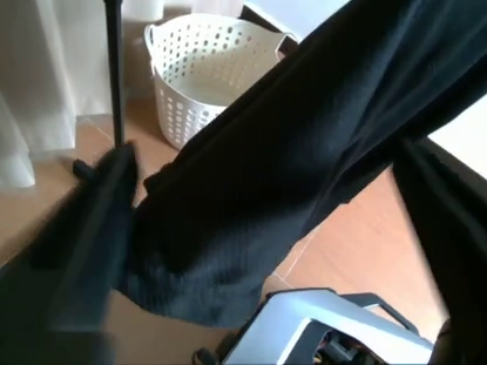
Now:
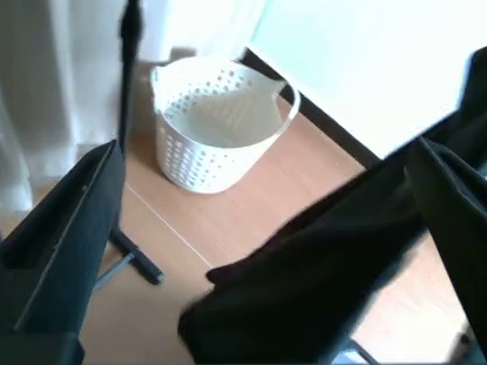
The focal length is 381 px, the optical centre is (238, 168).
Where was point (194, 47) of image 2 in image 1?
[188, 4]
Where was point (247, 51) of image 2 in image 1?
[244, 8]
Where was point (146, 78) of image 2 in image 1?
[140, 39]
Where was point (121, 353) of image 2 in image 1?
[137, 322]
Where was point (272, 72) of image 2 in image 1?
[272, 26]
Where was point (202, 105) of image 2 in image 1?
[201, 66]
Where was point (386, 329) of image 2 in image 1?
[406, 283]
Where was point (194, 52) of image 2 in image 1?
[189, 9]
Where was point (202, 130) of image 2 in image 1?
[203, 92]
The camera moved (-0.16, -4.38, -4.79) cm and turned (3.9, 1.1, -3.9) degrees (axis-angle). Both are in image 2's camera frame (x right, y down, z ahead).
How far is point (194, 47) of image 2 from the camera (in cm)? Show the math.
Match in image 1: (188, 4)
Lens distortion: small
Without the rotation = (188, 4) rotated by (-3.9, -1.1, 3.9) degrees = (192, 30)
Shift in y = 30 − 47 = -17 px
Pixels from centre = 30 − 168 = -138 px
Depth = (focal length × move down − pixels from centre × move ahead) / shift = (381 × (-4.38) − (-138) × (-4.79)) / (-17) = (-1668.78 − 661.02) / (-17) = -2329.8 / (-17) = 137.0 cm
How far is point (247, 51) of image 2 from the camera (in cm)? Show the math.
Match in image 1: (244, 8)
Lens distortion: small
Without the rotation = (244, 8) rotated by (-3.9, -1.1, 3.9) degrees = (246, 38)
Shift in y = 38 − 51 = -13 px
Pixels from centre = 38 − 168 = -130 px
Depth = (focal length × move down − pixels from centre × move ahead) / shift = (381 × (-4.38) − (-130) × (-4.79)) / (-13) = (-1668.78 − 622.7) / (-13) = -2291.48 / (-13) = 176.3 cm
